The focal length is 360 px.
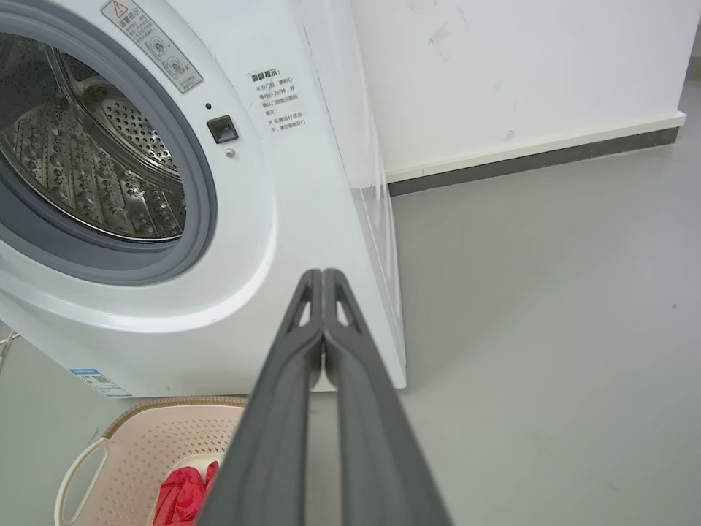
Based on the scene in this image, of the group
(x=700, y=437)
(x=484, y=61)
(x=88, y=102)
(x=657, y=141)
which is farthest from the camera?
(x=657, y=141)

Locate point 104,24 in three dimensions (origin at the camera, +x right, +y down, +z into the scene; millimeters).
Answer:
(-190, -185, 252)

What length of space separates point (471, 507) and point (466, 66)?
804mm

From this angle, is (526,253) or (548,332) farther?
(526,253)

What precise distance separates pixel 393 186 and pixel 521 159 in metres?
0.32

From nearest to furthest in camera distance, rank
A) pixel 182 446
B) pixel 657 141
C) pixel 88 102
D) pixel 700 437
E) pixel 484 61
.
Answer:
pixel 700 437 → pixel 182 446 → pixel 88 102 → pixel 484 61 → pixel 657 141

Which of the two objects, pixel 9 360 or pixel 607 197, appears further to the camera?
pixel 9 360

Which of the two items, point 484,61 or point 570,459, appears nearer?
point 570,459

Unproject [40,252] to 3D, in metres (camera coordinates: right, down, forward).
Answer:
(-0.411, -0.014, 0.432)

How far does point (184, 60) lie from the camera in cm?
26.9

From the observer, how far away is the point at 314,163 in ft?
1.01

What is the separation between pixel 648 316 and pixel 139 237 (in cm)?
80.9

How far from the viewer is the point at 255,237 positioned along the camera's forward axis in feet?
1.29

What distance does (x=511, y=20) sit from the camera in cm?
71.5

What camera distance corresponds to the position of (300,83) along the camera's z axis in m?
0.26

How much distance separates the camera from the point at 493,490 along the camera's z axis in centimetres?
47.4

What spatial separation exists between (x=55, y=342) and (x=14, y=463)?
396 mm

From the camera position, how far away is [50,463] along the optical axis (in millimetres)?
654

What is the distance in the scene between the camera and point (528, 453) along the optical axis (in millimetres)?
497

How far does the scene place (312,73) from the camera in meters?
0.26

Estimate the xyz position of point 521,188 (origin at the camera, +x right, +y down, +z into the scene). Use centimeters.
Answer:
(41.1, -18.3, 90.1)

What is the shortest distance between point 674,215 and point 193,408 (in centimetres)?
93.0

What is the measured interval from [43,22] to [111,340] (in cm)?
43.8
